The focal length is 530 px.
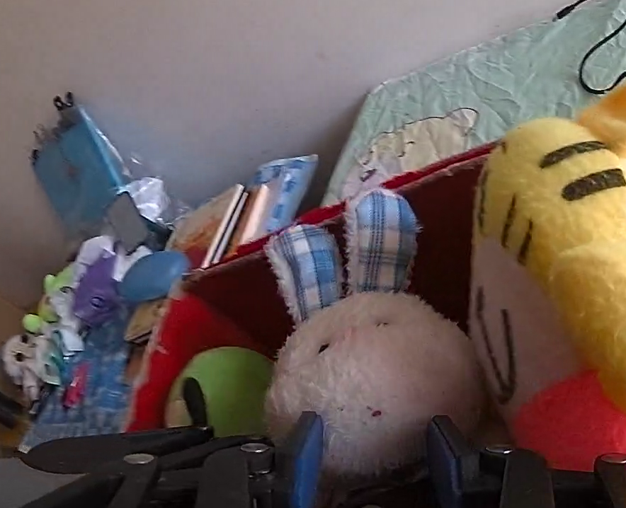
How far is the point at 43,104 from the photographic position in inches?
33.97

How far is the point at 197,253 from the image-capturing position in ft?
2.082

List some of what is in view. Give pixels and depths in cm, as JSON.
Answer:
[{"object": "tiger", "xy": [595, 275], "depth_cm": 10.5}]

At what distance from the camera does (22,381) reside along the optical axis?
36.98 inches

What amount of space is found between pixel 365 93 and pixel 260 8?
7.09 inches

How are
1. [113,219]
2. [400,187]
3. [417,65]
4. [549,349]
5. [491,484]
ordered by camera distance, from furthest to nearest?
1. [113,219]
2. [417,65]
3. [400,187]
4. [549,349]
5. [491,484]

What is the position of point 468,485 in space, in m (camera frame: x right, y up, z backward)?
(0.029, -0.045, -0.092)

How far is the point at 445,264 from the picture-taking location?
0.261 meters

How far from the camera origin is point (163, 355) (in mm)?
305

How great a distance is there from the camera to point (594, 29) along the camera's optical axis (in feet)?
1.460

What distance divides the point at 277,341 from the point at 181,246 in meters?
0.378

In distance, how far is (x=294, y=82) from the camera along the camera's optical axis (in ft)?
2.313

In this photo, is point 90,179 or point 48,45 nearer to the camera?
point 48,45

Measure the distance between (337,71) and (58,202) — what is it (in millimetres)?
613

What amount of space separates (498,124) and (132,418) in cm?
38.2

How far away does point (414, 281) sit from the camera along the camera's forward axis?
27.6 cm

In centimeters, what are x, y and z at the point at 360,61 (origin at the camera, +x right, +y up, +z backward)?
(5.6, 24.9, -64.9)
